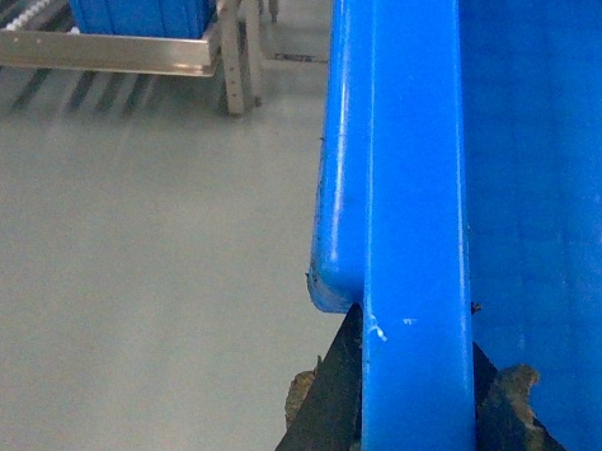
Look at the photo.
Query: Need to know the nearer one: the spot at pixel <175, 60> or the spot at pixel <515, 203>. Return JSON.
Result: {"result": "spot at pixel <515, 203>"}
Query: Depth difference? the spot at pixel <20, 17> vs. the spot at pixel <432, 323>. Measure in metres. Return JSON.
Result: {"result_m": 1.53}
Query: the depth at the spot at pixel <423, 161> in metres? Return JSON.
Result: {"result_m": 0.08}
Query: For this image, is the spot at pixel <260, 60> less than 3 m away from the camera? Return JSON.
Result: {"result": true}
